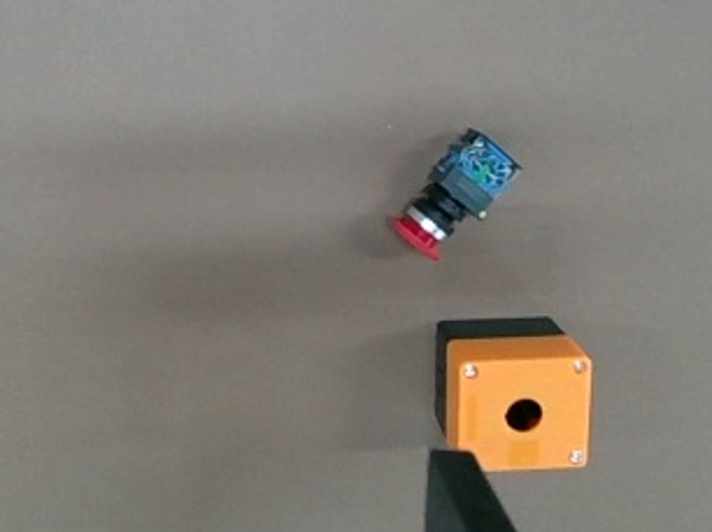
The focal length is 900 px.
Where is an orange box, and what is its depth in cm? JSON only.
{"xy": [510, 375], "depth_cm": 52.1}
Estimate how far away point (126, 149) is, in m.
0.561
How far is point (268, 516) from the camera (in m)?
0.608
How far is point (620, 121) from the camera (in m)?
0.555
